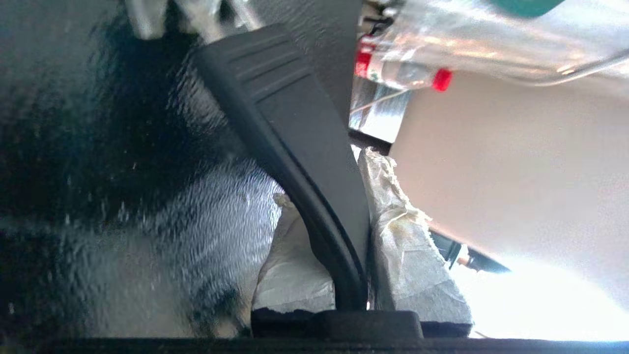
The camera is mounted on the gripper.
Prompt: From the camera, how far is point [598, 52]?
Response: That's 15.6 inches.

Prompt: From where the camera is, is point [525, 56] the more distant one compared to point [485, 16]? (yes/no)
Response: Yes.

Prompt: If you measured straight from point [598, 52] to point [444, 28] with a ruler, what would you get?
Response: Roughly 8.0 inches.

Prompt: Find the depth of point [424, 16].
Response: Roughly 14.4 inches.

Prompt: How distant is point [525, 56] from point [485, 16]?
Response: Best guess: 4.3 inches.

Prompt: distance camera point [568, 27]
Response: That's 14.3 inches.

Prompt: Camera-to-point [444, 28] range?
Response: Approximately 14.9 inches.

